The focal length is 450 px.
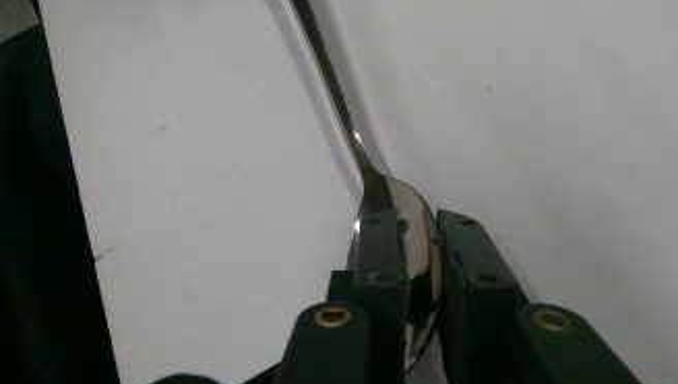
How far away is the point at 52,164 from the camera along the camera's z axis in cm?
22.2

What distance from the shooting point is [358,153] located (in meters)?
0.137

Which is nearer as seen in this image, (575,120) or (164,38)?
(575,120)

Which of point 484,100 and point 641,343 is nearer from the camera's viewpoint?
point 641,343

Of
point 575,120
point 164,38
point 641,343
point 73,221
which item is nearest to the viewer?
point 641,343

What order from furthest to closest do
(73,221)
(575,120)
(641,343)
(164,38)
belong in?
(73,221)
(164,38)
(575,120)
(641,343)

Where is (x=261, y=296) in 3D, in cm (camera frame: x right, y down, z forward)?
(-2.1, 2.9, 12.4)

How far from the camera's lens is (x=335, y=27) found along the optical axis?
16.1 centimetres

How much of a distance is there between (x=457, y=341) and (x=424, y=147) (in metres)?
0.072

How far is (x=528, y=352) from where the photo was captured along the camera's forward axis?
0.197ft

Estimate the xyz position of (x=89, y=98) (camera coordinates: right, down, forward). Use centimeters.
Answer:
(-8.9, -3.4, 16.9)

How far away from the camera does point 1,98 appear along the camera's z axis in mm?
241

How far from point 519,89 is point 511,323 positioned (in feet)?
0.298

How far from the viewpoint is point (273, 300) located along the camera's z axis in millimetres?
123

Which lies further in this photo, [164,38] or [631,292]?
[164,38]

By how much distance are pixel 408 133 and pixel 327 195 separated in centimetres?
3.1

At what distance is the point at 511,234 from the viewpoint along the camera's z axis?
0.117 metres

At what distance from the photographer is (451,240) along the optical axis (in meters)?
0.085

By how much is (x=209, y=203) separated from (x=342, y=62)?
6.4 centimetres

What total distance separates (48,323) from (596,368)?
214 mm

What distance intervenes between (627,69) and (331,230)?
0.335ft

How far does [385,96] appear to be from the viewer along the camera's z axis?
145 mm

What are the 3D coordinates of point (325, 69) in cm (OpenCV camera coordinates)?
(-0.4, -4.1, 15.4)
